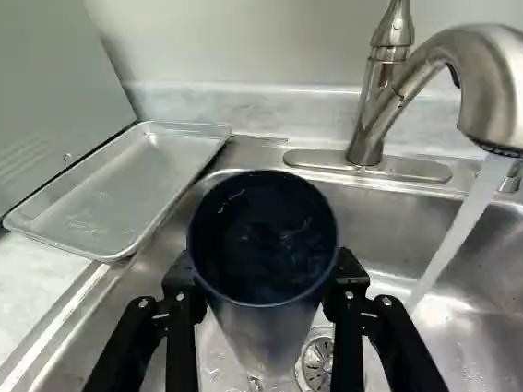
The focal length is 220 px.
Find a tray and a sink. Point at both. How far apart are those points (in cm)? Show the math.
Tray: at (121, 191), depth: about 36.3 cm
Sink: at (513, 265), depth: about 31.5 cm
Offset across the image: about 61.6 cm
Depth offset = 36.3 - 31.5 = 4.8 cm
Straight-line distance = sqrt(offset across the image^2 + depth offset^2) = sqrt(61.6^2 + 4.8^2) = 61.8 cm
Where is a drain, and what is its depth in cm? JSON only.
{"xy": [315, 361], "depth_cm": 36.1}
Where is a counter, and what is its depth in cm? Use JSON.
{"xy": [19, 287], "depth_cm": 26.5}
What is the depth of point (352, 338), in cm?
10.0
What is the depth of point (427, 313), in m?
0.385
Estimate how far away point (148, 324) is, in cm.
11.1
